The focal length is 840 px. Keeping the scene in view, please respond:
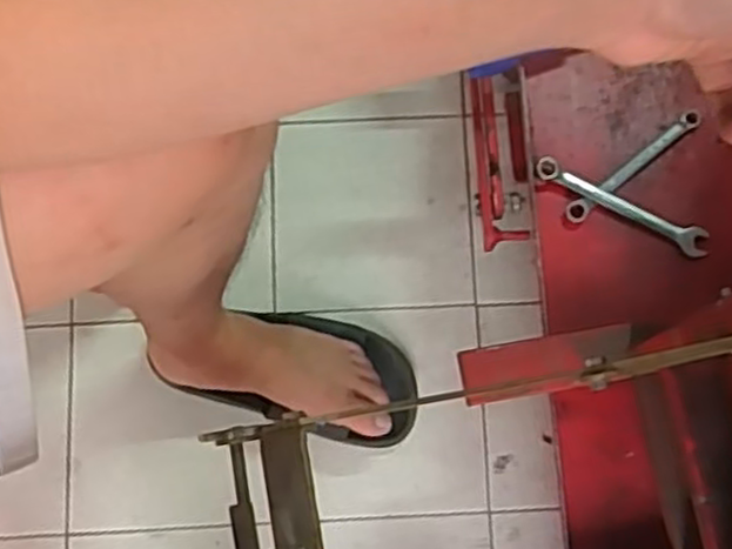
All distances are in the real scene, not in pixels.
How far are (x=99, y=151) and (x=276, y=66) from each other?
0.227 feet

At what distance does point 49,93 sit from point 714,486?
0.438 m

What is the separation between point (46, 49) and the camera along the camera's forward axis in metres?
0.265

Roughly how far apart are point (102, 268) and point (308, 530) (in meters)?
0.152

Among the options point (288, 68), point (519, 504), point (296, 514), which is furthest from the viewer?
point (519, 504)

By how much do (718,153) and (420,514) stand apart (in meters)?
0.421

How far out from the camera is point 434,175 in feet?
2.805

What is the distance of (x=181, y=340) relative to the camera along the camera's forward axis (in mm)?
693

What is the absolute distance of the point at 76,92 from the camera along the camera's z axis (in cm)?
27.3

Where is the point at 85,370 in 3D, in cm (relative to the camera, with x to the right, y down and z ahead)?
(-27.2, 9.4, 83.7)

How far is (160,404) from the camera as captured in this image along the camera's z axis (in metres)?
0.824

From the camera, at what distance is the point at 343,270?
84.7cm

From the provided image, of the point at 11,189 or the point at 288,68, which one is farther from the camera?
the point at 11,189

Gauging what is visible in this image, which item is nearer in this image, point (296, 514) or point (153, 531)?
point (296, 514)

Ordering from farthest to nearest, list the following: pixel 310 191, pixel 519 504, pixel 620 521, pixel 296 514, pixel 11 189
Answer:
1. pixel 310 191
2. pixel 519 504
3. pixel 620 521
4. pixel 296 514
5. pixel 11 189

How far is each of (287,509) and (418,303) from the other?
44.8 centimetres

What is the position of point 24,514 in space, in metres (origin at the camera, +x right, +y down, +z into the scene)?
(-0.320, 0.225, 0.811)

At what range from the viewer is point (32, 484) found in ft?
2.681

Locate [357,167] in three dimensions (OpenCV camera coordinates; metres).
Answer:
(-0.008, -0.109, 0.865)

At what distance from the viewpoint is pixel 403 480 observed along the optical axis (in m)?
0.802

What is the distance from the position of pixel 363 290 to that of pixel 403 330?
2.23 inches

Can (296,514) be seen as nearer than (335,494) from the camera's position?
Yes

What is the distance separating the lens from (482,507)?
78.9cm
